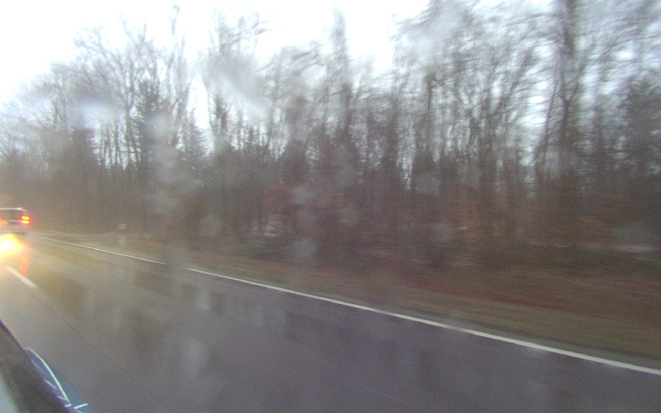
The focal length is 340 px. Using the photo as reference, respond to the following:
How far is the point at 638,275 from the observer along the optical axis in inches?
515

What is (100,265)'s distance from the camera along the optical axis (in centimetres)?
997

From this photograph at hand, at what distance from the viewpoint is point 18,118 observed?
54.0 m

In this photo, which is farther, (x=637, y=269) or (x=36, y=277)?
(x=637, y=269)

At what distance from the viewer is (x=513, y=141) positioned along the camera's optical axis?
45.3 ft

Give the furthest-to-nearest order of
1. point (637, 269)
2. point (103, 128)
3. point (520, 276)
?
point (103, 128) > point (637, 269) > point (520, 276)

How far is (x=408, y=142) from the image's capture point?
13818 millimetres

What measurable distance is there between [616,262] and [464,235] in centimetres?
743

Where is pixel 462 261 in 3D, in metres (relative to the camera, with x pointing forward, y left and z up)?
(15.57, -6.24, -2.47)

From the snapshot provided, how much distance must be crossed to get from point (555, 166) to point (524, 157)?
1603 mm

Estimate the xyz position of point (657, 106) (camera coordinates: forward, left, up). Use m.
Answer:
(18.42, -17.79, 5.15)

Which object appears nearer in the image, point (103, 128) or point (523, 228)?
point (523, 228)

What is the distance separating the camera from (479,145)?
1255 centimetres

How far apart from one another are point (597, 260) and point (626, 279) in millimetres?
1746

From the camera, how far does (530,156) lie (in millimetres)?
14091

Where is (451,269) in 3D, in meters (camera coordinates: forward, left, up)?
(13.67, -5.01, -2.48)

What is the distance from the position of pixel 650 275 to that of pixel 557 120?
6602 millimetres

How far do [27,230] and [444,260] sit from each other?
2335cm

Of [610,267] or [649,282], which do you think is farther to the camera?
[610,267]

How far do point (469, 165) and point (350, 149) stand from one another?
4.93 m

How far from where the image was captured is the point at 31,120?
1822 inches

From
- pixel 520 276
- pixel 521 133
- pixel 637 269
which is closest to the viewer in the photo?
pixel 520 276

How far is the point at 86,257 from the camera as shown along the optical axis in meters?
12.5
